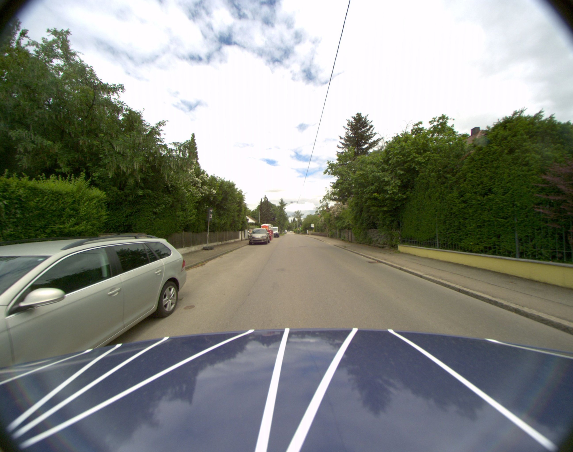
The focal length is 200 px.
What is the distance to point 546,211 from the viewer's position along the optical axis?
4672 millimetres

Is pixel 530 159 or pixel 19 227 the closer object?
pixel 19 227

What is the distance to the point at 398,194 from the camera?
1051cm

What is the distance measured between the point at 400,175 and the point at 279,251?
8499 millimetres

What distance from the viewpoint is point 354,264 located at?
9.06 metres

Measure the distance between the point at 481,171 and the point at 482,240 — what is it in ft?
7.06

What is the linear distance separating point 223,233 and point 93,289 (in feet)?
53.6

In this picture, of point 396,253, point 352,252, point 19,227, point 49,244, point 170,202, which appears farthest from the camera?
point 352,252

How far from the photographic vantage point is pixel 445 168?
26.4ft

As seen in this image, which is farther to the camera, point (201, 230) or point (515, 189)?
point (201, 230)

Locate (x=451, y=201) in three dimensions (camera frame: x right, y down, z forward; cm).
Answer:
(597, -98, 735)

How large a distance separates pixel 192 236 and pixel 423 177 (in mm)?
12753

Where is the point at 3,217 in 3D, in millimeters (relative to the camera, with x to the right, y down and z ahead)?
(-5866, -212, 4153)

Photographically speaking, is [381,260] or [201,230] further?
[201,230]

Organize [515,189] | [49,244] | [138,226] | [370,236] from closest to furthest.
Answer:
[49,244]
[515,189]
[138,226]
[370,236]

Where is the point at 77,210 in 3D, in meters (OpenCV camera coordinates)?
(-5.71, -0.49, 5.47)

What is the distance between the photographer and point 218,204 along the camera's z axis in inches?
649

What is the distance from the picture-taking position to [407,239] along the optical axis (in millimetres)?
10215

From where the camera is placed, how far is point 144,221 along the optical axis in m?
8.13

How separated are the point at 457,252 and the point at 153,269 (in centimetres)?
940

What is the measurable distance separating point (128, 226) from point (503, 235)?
41.5 feet

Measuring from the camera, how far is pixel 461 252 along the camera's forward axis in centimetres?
710

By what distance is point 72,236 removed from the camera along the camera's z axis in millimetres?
5415
